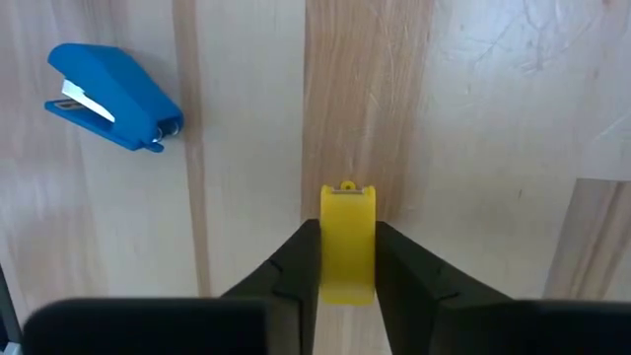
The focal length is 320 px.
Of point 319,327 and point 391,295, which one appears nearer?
point 391,295

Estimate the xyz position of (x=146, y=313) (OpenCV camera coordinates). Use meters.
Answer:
(-0.019, 0.015, 0.035)

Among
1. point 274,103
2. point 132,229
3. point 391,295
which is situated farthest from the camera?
point 132,229

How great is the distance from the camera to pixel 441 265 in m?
0.07

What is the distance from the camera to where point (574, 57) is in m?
0.09

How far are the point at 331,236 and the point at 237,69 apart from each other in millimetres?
61

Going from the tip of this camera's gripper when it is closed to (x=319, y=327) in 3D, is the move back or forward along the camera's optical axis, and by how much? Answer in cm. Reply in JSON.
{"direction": "forward", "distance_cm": 1.9}

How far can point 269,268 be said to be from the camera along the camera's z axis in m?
0.07

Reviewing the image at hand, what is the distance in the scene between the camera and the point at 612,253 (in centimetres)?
10.0

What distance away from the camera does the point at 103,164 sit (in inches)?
4.78

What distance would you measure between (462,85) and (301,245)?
6.6 centimetres

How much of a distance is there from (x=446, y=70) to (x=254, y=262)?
0.308ft

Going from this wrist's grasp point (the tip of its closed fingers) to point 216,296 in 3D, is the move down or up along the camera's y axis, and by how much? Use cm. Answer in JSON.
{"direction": "down", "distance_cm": 3.2}

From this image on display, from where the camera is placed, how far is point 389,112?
0.326 feet

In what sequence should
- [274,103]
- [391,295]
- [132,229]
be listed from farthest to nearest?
1. [132,229]
2. [274,103]
3. [391,295]

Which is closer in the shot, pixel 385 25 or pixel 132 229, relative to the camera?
pixel 385 25

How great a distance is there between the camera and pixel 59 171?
4.93 inches

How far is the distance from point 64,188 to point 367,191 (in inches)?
4.74

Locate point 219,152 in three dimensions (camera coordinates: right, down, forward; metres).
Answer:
(-0.034, -0.010, 0.112)

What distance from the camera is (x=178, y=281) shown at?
13.2 centimetres

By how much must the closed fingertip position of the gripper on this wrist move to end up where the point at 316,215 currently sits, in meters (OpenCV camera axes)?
(-0.010, -0.006, 0.006)

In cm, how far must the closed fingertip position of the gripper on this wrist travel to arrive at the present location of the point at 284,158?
3.3

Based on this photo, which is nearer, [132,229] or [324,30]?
[324,30]

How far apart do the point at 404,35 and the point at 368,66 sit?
1.3 centimetres

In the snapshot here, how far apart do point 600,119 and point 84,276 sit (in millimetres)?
197

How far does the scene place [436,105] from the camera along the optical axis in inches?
3.80

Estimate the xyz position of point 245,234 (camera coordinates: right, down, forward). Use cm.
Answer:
(-2.6, 2.1, 12.0)
